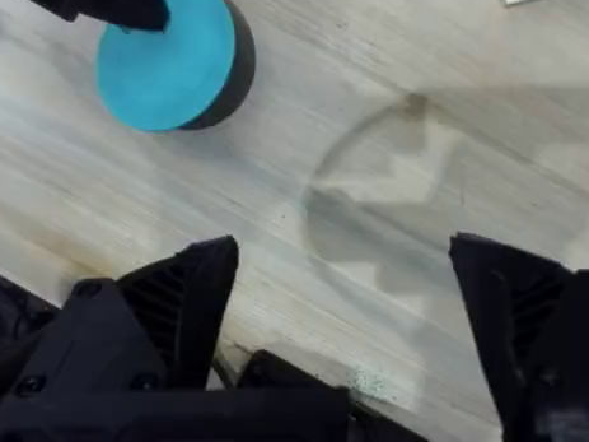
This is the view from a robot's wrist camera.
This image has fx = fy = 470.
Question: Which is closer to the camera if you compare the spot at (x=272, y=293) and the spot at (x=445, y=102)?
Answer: The spot at (x=445, y=102).

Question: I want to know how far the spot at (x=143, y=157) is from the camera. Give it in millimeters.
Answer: 396 mm.

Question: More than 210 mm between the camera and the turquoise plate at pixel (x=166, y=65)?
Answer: Yes.

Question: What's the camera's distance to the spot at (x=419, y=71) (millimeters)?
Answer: 328 mm.

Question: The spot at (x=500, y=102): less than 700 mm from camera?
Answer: Yes.

